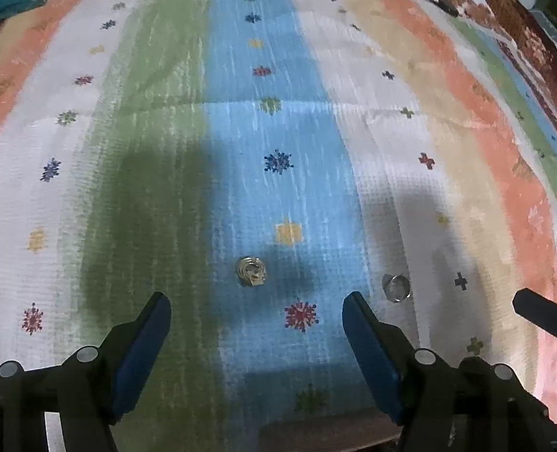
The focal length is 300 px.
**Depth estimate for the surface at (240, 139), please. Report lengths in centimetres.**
23.2 cm or so.

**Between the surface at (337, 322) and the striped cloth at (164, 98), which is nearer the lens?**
the surface at (337, 322)

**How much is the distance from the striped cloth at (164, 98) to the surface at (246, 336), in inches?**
Roughly 8.3 in.

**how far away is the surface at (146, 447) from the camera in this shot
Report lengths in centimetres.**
12.9 cm, roughly.

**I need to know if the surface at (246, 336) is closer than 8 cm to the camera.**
no

